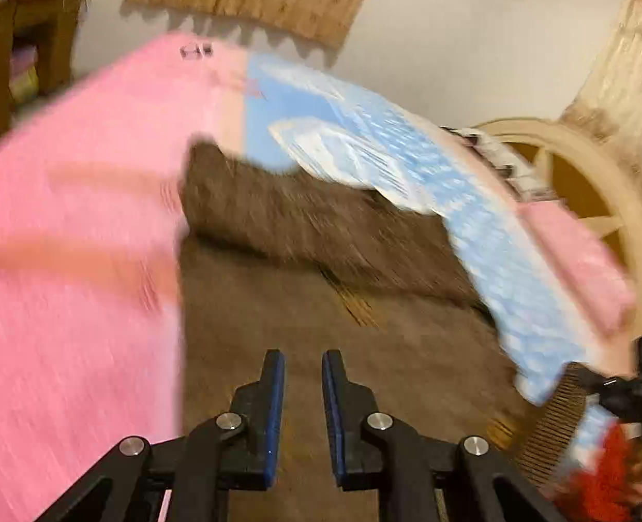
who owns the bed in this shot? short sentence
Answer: The photo doesn't show who owns the bed, so I can't tell.
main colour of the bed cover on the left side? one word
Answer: Pink
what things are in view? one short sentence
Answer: A partly folded brown cloth item on a bed with a pink and blue cover, some pillows, a round headboard and dark gripper jaws.
the brown knit sweater at pixel (323, 242) or the spot at (267, 447) nearer to camera
Return JSON.
Answer: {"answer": "spot at (267, 447)"}
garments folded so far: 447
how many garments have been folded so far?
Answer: 447 garments
How far away does the spot at (457, 77) sit from the point where this was shot? (Unit: cm) No need to be exact. Return JSON.
Answer: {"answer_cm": 208}
